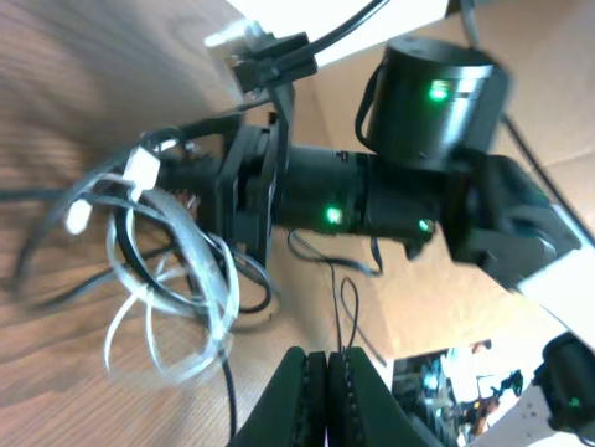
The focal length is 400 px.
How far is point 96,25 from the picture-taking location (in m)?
0.301

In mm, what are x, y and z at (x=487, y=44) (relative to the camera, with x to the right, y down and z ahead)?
(447, -421, 912)

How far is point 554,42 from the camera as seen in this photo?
87.0 cm

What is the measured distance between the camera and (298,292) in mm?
530

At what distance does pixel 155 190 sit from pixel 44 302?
2.97 inches

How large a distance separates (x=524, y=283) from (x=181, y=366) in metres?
0.231

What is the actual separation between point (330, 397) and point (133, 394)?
195mm

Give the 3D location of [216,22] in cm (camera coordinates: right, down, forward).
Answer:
(-10.5, -26.1, 53.1)

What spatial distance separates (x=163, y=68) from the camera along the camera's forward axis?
1.222 ft

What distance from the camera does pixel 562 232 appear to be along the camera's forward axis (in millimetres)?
221

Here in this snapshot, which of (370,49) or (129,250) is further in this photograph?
(370,49)

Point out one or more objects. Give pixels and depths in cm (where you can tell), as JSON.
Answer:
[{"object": "white coil", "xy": [160, 309], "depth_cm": 27.6}, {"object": "thin black strand", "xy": [339, 309]}]

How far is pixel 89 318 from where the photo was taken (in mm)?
225

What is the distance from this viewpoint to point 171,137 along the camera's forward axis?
25.9cm

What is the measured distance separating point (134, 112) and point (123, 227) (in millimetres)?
124

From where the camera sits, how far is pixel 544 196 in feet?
0.778

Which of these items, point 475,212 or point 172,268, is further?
point 172,268

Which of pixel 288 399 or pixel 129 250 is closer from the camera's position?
pixel 288 399
